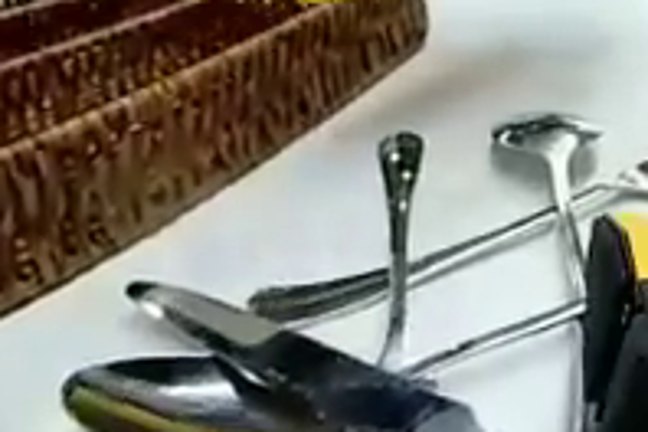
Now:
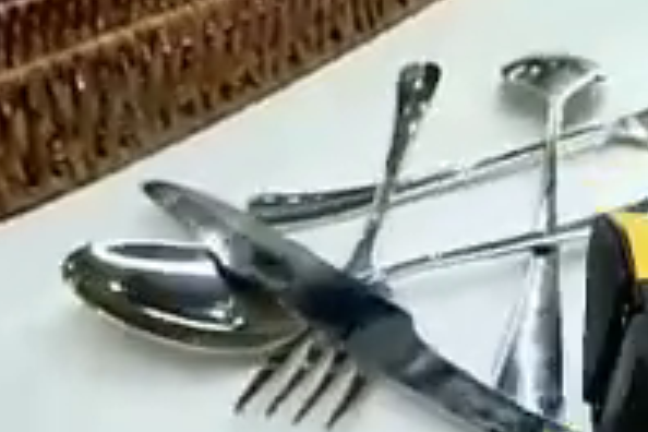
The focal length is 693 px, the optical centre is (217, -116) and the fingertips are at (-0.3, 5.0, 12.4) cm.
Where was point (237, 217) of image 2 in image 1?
[242, 317]
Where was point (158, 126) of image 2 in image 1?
[129, 218]
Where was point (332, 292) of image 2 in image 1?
[372, 393]
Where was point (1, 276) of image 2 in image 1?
out of view
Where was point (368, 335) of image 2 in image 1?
out of view
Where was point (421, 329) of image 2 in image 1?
[483, 421]
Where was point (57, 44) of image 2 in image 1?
[3, 128]
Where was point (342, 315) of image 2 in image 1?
[389, 418]
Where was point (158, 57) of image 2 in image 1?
[126, 140]
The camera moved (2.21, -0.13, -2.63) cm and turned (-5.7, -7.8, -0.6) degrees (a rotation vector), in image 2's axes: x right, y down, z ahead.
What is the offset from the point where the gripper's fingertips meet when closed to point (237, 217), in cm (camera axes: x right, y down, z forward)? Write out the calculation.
Same point in image 1: (242, 317)
Lens distortion: noticeable, but triangulation still works here
With the camera's turn undone = (242, 317) rotated by (5.7, 7.8, 0.6) degrees = (330, 232)
Disparity in x = 330 − 237 = 93 px
Pixels from centre = 330 − 217 = 113 px
Depth = (focal length × move right − pixels from centre × move ahead) ÷ disparity = (693 × 2.21 − 113 × (-2.63)) ÷ 93 = (1531.53 − (-297.19)) ÷ 93 = 1828.72 ÷ 93 = 19.7 cm
Right of the camera ≈ 0.6 cm
Down from the camera ≈ 10.3 cm
Offset = (right, down, depth) − fingertips = (0.6, 10.3, 19.7) − (-0.3, 5.0, 12.4) = (0.9, 5.3, 7.3) cm
Between the fingers? no
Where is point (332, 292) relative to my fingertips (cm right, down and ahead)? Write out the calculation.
Same point in image 1: (372, 393)
Lens distortion: too large to triangulate
Estimated depth ≈ 14.8 cm
Right of the camera ≈ 2.8 cm
Down from the camera ≈ 10.1 cm
Offset = (right, down, depth) − fingertips = (2.8, 10.1, 14.8) − (-0.3, 5.0, 12.4) = (3.1, 5.1, 2.4) cm
Between the fingers? no
